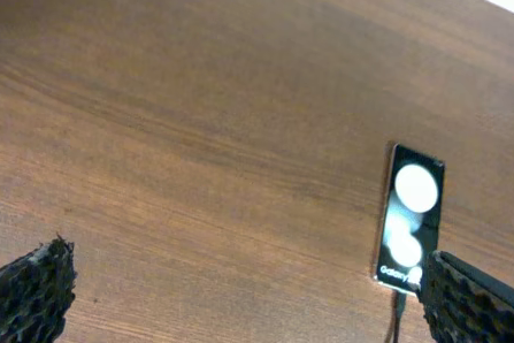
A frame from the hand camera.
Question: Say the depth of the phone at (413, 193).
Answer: roughly 43.7 centimetres

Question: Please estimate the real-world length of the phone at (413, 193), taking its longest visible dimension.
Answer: roughly 16.6 centimetres

